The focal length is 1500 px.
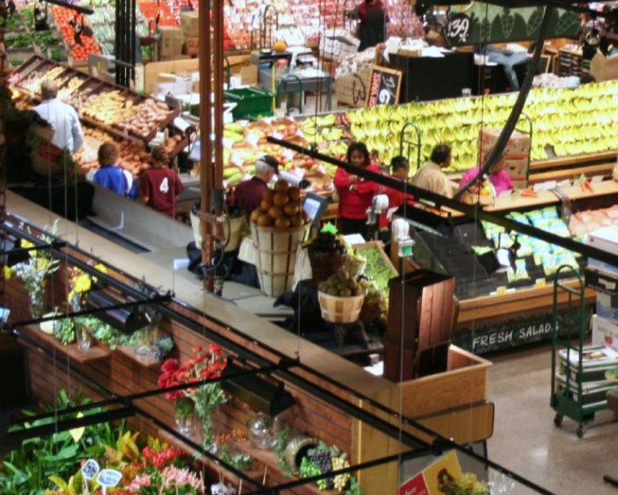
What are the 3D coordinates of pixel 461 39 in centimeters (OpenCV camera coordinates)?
(156, -213, 1532)

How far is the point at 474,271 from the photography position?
37.0ft

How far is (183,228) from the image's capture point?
9.89m

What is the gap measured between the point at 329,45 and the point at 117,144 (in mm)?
6054

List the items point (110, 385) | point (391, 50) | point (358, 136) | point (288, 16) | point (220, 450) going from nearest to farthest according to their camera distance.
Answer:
1. point (220, 450)
2. point (110, 385)
3. point (358, 136)
4. point (391, 50)
5. point (288, 16)

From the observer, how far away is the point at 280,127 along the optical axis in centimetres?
1320

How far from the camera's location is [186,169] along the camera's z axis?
498 inches

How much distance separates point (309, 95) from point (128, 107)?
5180mm

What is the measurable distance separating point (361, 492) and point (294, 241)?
57.7 inches

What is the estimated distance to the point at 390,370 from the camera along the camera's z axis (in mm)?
7890

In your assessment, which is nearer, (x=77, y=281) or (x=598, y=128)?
(x=77, y=281)

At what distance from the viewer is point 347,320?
26.5 ft

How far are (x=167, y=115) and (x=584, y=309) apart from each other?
391cm

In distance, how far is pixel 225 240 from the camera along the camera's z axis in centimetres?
859

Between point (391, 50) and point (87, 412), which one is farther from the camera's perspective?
point (391, 50)

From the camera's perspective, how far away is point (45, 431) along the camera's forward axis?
4.05 metres

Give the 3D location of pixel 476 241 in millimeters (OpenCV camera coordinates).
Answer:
(1260, -43, 11289)

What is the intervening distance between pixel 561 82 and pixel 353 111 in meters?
2.74

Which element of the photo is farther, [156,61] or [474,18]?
[156,61]

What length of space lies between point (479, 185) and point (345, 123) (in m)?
2.23

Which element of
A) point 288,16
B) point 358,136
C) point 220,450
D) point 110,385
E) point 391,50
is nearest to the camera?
point 220,450

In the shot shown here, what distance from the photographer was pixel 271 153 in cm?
1301

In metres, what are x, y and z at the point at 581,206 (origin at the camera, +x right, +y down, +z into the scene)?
(2.42, -0.36, 13.28)
